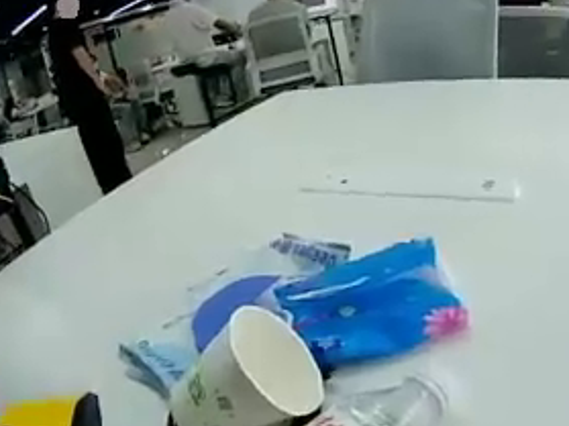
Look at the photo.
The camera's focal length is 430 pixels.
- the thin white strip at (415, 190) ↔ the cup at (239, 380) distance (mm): 388
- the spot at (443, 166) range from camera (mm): 586
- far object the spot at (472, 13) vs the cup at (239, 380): spot at (472, 13)
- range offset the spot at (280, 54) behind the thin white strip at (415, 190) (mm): 2404
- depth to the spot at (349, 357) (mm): 308
